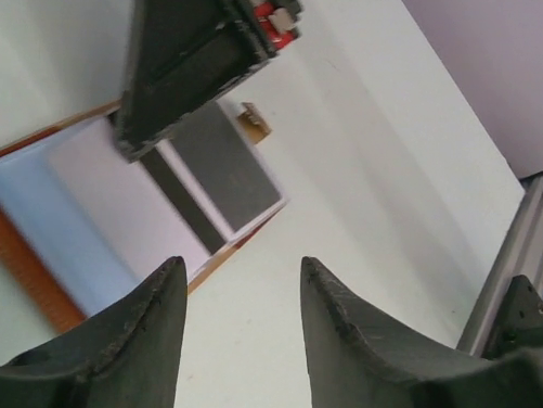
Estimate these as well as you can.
Prompt: Is pixel (242, 382) nearer to the camera than pixel (180, 46), or the other way round?
Response: pixel (180, 46)

Prompt: What's farther from the viewpoint: pixel (419, 291) or pixel (23, 30)?
Response: pixel (419, 291)

Prompt: Pixel (344, 315) and pixel (66, 185): how much farther off is the second one, in inches? Roughly is fine. Number only.
Response: 4

Prompt: Please tell me the depth of pixel (43, 117) as seen from the camera. Give it in inches. Roughly is fine. Number only.
Response: 9

Prompt: Taking depth into account, what's the distance between pixel (242, 382) and pixel (66, 185), in inches? Roughly is fine. Number only.
Response: 5

Prompt: In the actual world, pixel (23, 30) is how far from pixel (344, 315), in inches? Roughly is fine. Number only.
Response: 9

